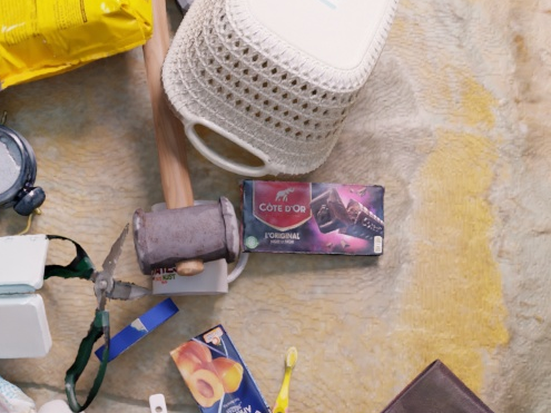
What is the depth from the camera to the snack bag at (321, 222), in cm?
104.2
